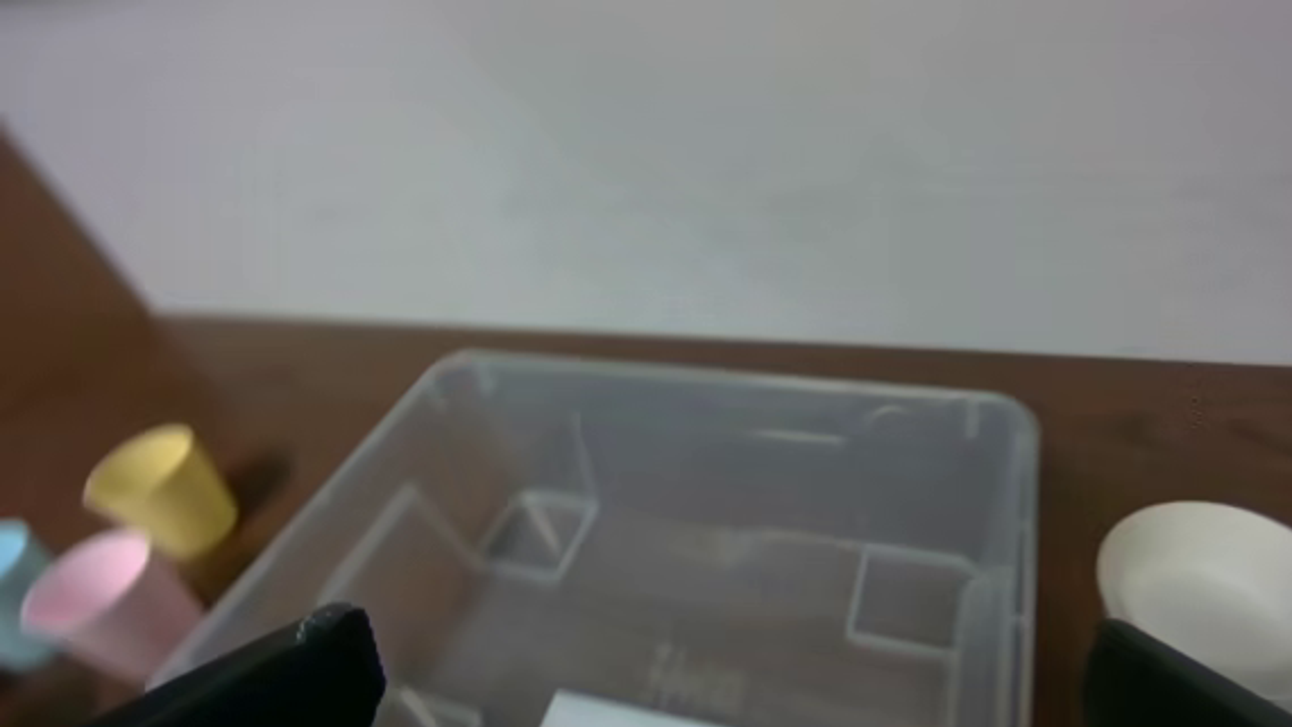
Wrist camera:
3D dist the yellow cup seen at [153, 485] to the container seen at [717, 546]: 44 centimeters
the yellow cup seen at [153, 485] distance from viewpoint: 56 centimeters
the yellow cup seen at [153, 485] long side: 11 centimeters
